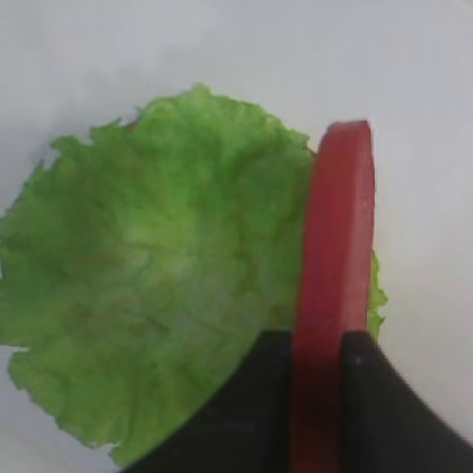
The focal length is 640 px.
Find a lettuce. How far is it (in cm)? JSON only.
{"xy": [144, 269], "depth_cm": 19.1}
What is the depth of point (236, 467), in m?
0.07
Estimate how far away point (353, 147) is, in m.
0.12
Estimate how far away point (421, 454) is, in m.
0.07
